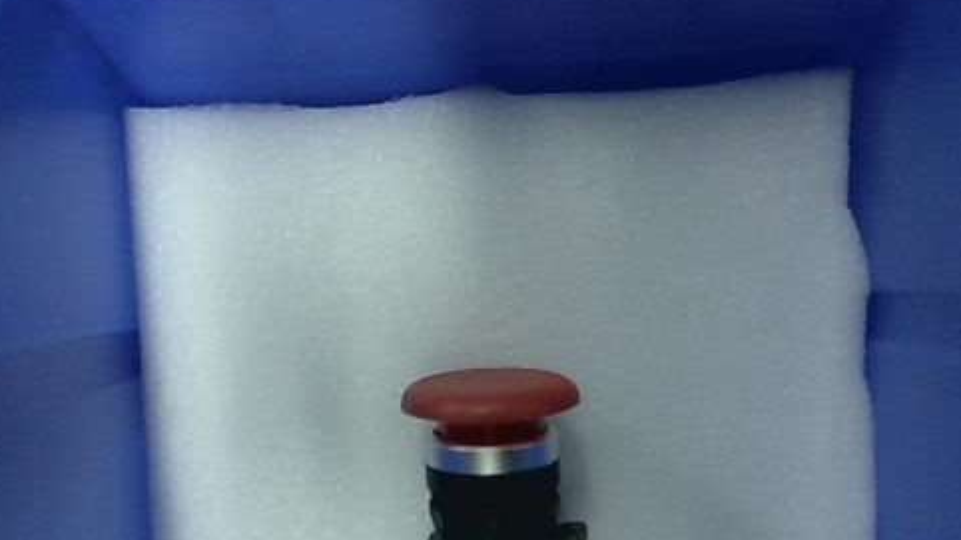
<question>Give me the longest visible dimension of the red-capped button. Use centimetres.</question>
<answer>3.6 centimeters.</answer>
